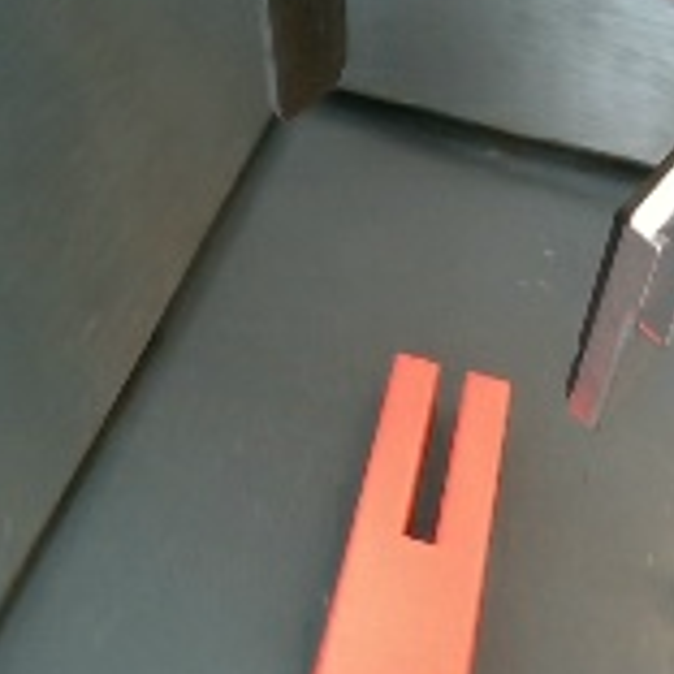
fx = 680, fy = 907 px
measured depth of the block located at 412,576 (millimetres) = 191
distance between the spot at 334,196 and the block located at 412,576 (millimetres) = 143
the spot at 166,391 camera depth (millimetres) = 249
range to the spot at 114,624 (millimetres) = 208
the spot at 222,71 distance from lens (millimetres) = 295
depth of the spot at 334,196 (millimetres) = 294
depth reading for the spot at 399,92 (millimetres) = 307
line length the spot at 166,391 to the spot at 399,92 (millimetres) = 145
